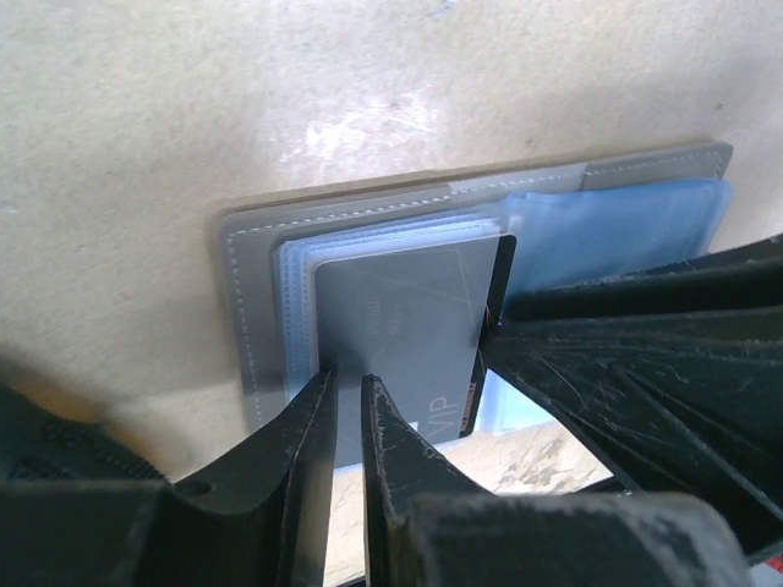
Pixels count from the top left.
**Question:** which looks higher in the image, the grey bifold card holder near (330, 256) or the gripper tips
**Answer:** The grey bifold card holder near (330, 256).

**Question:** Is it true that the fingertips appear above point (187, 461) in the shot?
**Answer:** Yep.

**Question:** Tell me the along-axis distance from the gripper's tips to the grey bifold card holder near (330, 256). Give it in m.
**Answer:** 0.015

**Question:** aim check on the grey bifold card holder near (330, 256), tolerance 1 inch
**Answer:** Nope.

